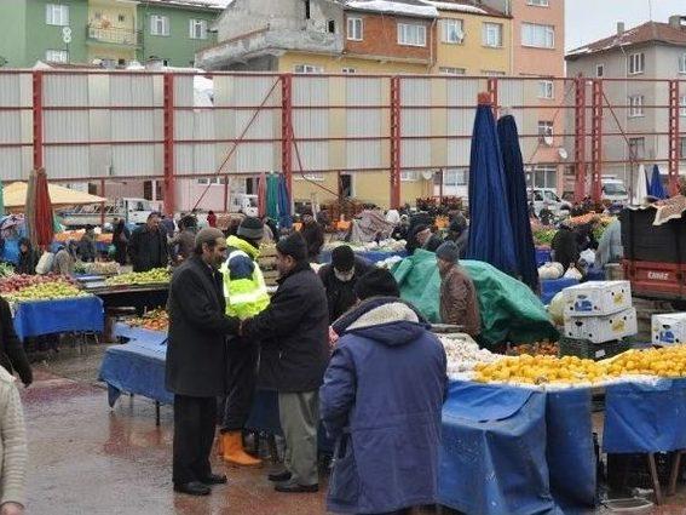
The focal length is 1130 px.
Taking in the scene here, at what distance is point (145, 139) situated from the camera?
1256 inches

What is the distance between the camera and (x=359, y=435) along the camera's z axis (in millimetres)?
5176

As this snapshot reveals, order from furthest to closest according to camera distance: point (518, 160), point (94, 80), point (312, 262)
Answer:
point (94, 80) → point (312, 262) → point (518, 160)

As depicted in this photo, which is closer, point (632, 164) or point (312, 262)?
point (312, 262)

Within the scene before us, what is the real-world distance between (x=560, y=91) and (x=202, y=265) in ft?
190

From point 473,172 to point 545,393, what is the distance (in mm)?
5825

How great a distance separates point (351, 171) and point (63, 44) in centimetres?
3830

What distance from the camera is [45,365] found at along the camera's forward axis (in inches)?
590

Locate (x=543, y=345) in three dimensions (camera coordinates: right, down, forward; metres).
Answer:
(2.10, 0.92, 11.82)

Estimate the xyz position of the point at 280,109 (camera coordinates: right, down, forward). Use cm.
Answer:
(-189, -443, 3401)

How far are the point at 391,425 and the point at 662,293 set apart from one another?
30.4 ft

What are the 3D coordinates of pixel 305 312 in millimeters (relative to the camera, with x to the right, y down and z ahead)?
(-261, 379, 7884)

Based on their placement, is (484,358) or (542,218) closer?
(484,358)

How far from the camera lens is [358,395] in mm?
5203

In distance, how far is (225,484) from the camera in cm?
843

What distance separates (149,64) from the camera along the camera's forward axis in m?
59.1

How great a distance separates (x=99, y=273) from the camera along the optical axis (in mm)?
20517

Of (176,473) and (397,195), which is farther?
(397,195)

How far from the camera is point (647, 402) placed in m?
7.73

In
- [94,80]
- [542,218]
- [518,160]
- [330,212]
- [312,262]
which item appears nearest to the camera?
[518,160]

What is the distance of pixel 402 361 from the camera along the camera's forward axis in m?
5.25

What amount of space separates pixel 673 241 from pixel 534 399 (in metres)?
6.91

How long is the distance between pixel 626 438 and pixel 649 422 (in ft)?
0.72
